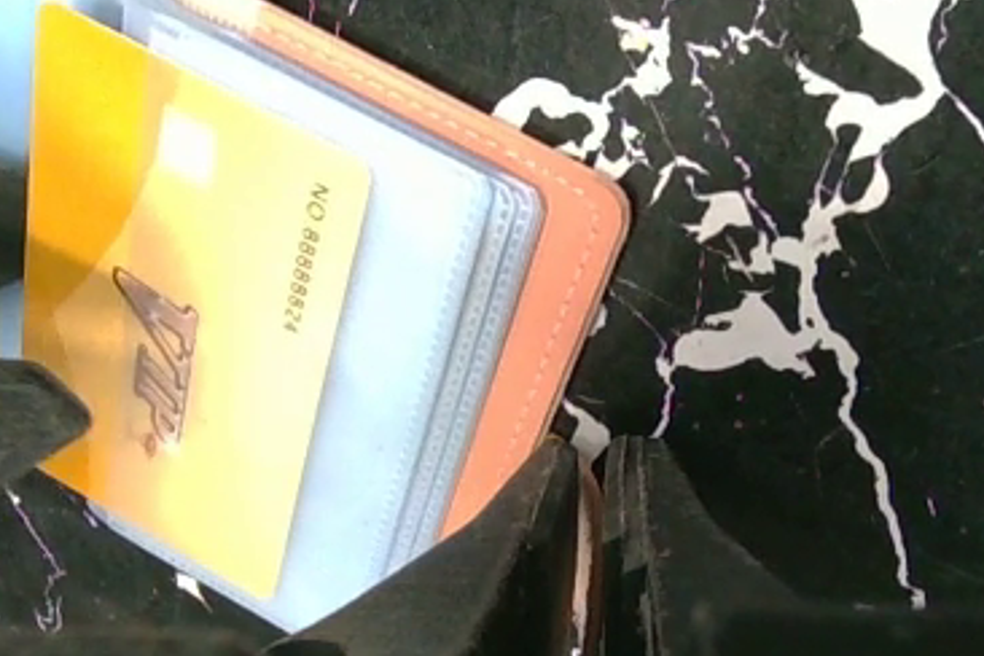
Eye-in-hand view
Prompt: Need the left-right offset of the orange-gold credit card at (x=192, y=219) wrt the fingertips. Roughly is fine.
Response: Left by 2 in.

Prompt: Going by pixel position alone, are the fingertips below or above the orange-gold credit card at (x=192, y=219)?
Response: Below.

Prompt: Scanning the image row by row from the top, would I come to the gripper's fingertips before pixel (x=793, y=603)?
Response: Yes.

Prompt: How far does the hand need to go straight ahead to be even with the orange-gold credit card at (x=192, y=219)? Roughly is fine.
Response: Approximately 1 in.

